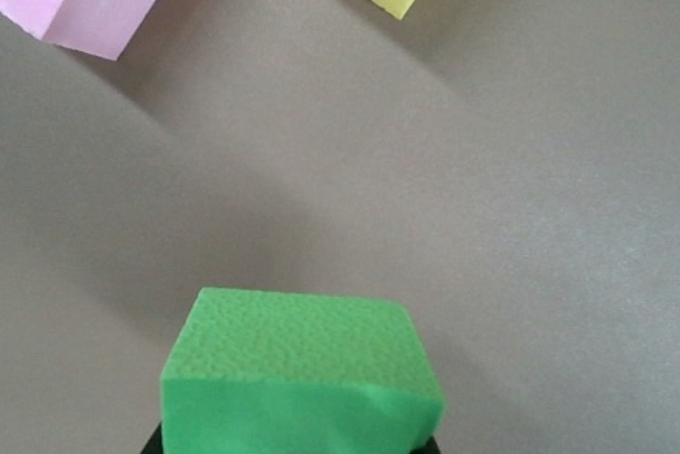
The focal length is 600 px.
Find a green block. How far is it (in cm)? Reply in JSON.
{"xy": [303, 398], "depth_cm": 12.5}
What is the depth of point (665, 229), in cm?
24.2
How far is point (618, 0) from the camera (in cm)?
22.8
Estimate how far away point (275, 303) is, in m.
0.165
